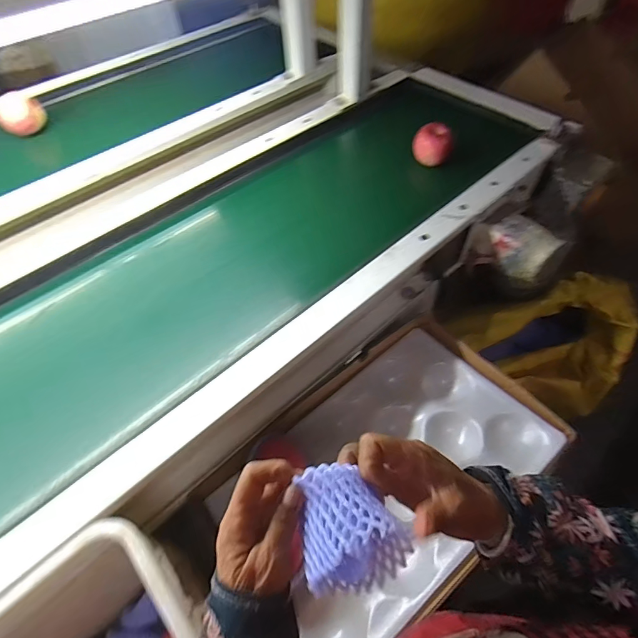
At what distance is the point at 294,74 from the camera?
1.007m

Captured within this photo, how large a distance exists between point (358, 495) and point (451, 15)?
1.611m

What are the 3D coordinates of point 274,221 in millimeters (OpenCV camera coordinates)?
(-100, -220, 884)

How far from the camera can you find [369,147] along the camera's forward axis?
99.1cm

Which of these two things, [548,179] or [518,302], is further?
[518,302]

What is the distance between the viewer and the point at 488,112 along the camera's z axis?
900mm

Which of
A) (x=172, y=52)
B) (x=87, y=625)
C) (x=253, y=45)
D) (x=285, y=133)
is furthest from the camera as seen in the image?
(x=253, y=45)

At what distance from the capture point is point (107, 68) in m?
1.029

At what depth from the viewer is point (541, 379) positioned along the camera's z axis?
1.027 metres

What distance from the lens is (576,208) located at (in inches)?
31.71

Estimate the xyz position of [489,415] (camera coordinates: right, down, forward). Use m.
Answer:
(0.271, 0.154, 0.626)

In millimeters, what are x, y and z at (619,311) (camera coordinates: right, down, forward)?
(711, -18, 932)

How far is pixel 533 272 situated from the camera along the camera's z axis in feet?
2.288

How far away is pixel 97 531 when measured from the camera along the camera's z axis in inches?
16.47

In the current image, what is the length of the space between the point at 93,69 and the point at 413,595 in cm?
130.5

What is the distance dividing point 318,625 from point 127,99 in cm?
127.6

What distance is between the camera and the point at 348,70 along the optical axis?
86.6 centimetres

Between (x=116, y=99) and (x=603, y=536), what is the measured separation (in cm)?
132.7

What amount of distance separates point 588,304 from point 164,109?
1277 mm

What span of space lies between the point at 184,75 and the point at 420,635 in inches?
54.54

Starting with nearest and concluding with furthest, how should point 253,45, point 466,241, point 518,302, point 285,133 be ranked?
point 466,241, point 285,133, point 518,302, point 253,45

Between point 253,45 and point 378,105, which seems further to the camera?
point 253,45

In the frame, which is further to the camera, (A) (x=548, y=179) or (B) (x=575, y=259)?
(B) (x=575, y=259)
